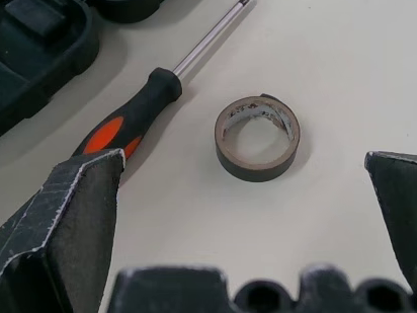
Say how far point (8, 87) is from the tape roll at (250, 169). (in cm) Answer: 15.6 centimetres
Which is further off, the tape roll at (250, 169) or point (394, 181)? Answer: the tape roll at (250, 169)
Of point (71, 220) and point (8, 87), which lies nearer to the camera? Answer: point (71, 220)
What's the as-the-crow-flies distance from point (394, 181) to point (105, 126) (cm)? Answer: 17.1 centimetres
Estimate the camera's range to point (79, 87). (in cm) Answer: 26.3 centimetres
